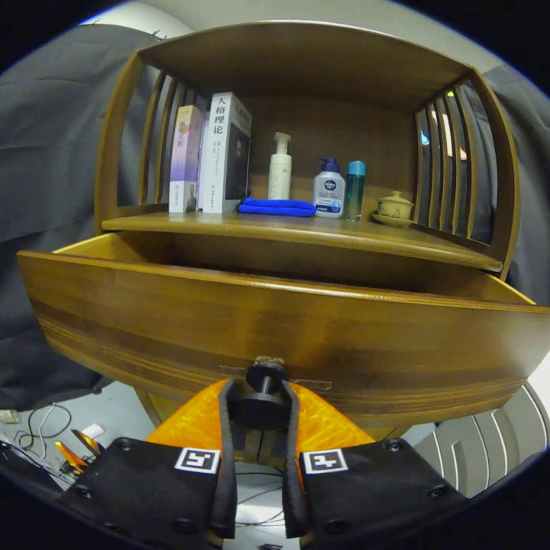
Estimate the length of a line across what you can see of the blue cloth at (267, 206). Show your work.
True size ≈ 13.4 cm
Opposite edges: (239, 205), (316, 209)
Apparent size = √((316 - 239)² + (209 - 205)²) = 77 px
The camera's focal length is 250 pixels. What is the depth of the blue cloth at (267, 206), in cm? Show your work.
Distance from the camera = focal length · true size / apparent size = 250 · 13.4 / 77 = 43.5 cm
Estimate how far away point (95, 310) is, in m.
0.154
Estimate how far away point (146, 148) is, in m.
0.332
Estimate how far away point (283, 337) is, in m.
0.136
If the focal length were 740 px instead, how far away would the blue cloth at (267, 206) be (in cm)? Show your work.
Distance from the camera = focal length · true size / apparent size = 740 · 13.4 / 77 = 128.8 cm
